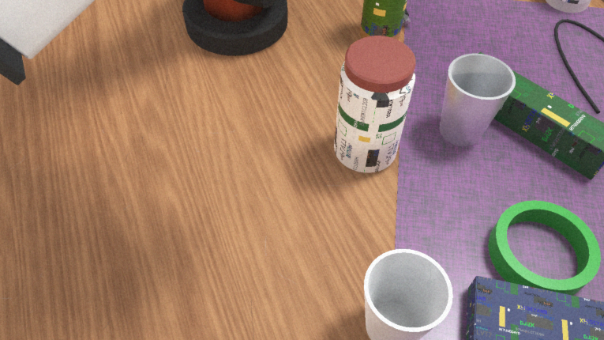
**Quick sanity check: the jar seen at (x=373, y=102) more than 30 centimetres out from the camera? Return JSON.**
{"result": true}

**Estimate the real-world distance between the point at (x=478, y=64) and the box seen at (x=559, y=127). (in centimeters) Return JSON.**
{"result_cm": 11.0}

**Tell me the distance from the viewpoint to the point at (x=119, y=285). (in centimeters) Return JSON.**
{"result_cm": 48.6}

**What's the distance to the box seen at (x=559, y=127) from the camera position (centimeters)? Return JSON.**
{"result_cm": 55.2}

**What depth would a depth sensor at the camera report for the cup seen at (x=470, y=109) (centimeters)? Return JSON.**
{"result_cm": 53.0}

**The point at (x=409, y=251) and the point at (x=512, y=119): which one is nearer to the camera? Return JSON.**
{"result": "point at (x=409, y=251)"}

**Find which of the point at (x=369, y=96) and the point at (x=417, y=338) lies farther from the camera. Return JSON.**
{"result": "point at (x=369, y=96)"}

